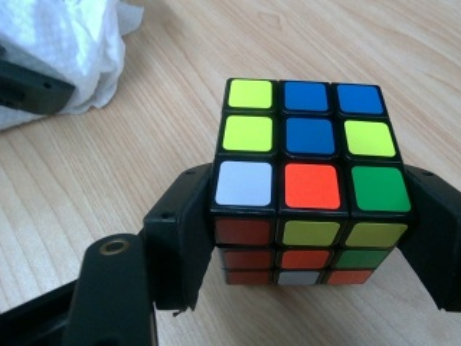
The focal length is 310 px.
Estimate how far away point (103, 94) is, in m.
0.169
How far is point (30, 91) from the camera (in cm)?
14.0
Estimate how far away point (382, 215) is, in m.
0.076
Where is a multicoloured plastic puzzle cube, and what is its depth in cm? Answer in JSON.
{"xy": [310, 205], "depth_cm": 7.5}
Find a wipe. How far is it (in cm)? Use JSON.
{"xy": [56, 36], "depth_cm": 14.2}
